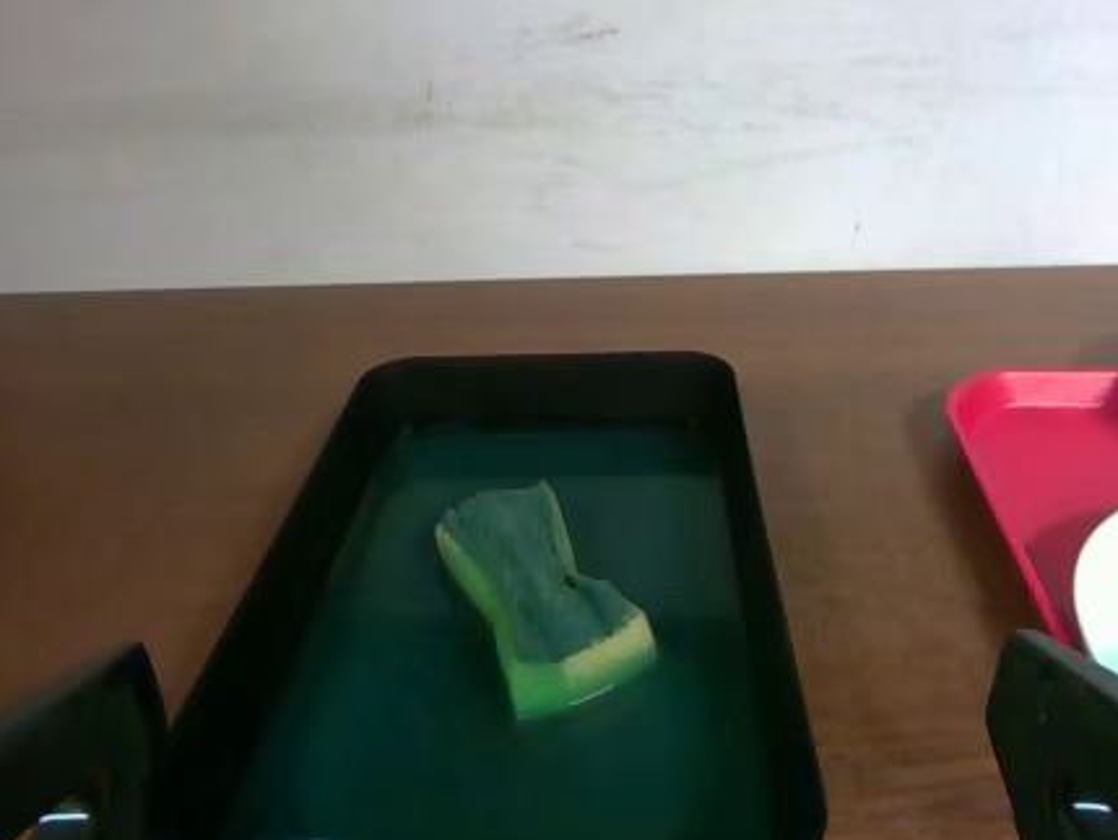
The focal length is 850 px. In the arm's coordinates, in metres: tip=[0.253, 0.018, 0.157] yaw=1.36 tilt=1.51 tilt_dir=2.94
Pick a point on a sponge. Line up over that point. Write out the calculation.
Sponge: pixel (542, 596)
Going straight down, the gripper lands: below the image
Error right in the image ≈ -0.020 m
Error up in the image ≈ 0.162 m
Image right, in the arm's axes = (cos(yaw), sin(yaw)) = (cos(1.36), sin(1.36)) = (0.209, 0.978)
Image up, in the arm's axes = (-sin(yaw), cos(yaw)) = (-0.978, 0.209)
Move = error right × image right + error up × image up = -0.020 × (0.209, 0.978) + 0.162 × (-0.978, 0.209) = (-0.163, 0.014) m
Target = tip + move = (0.253, 0.018) + (-0.163, 0.014) = (0.090, 0.032) m
Length of the move = √((-0.163)² + 0.014²) = 0.164 m
Lined up to begin with (within 0.02 m)? 0.164 ≥ 0.02, so no
